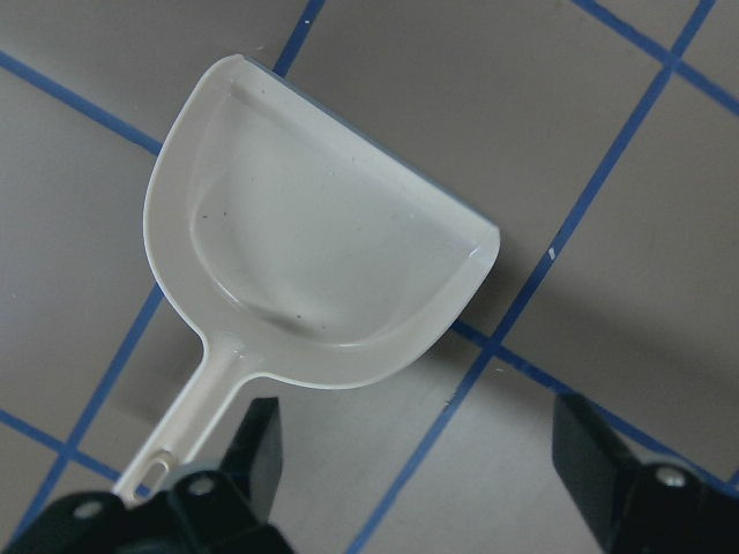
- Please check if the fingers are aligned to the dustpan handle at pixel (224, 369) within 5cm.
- no
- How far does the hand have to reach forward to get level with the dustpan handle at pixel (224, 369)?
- about 0.186m
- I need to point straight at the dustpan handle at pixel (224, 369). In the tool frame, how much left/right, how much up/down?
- 0.118m to the left; 0.064m down
